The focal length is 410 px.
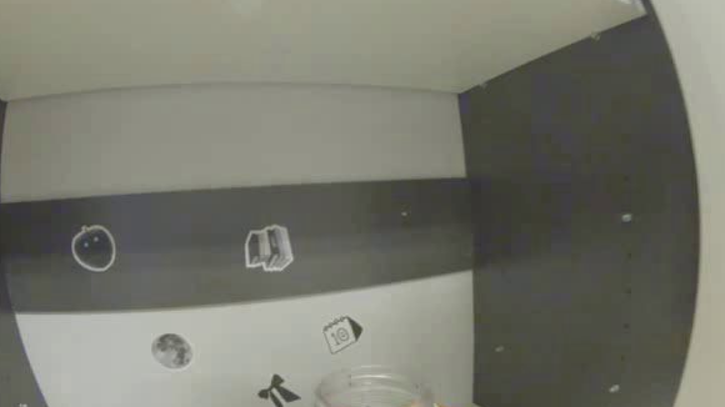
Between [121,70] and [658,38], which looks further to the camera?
[121,70]

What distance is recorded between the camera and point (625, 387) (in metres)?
0.24

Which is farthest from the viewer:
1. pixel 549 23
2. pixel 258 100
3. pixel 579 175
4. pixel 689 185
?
pixel 258 100

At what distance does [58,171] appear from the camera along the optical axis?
294mm

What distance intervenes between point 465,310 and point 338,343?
15.9 centimetres

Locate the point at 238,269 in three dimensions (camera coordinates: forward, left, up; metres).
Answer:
(0.352, 0.116, -0.069)

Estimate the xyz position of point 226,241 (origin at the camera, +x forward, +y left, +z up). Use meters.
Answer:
(0.350, 0.126, -0.040)

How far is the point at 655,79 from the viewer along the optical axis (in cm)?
21.1

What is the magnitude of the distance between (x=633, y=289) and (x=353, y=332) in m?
0.27

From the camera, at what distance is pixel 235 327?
0.35 metres

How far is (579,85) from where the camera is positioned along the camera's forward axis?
28.4 cm

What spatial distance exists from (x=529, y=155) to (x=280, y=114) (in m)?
0.25

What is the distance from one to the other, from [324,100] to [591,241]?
29.6cm

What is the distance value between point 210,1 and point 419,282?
0.36 m

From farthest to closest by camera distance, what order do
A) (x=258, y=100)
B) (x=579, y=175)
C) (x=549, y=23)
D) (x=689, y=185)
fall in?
1. (x=258, y=100)
2. (x=579, y=175)
3. (x=549, y=23)
4. (x=689, y=185)

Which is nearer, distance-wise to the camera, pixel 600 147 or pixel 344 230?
pixel 600 147

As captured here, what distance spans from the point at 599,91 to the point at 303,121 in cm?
27.6

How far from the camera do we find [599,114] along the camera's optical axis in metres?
0.27

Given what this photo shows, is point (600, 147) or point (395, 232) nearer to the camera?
point (600, 147)

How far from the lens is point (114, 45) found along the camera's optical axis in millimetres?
235

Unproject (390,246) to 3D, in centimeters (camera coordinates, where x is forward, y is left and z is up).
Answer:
(40.7, -2.9, -5.1)

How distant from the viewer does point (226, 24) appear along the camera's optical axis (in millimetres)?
242

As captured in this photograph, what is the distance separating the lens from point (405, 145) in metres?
0.42
